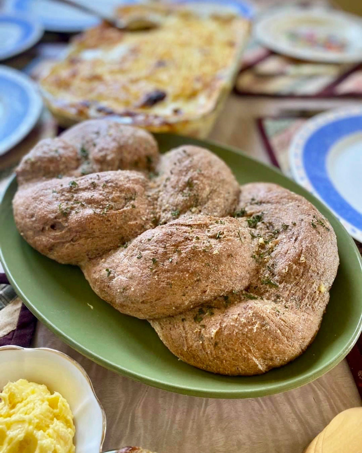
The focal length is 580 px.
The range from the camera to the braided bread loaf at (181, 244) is 0.482 meters.
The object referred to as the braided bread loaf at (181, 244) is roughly 0.293 meters long.
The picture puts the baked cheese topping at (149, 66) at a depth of 0.751 meters.
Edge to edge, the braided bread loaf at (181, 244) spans 0.151 meters.
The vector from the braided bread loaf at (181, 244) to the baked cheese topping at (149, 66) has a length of 0.351 meters.
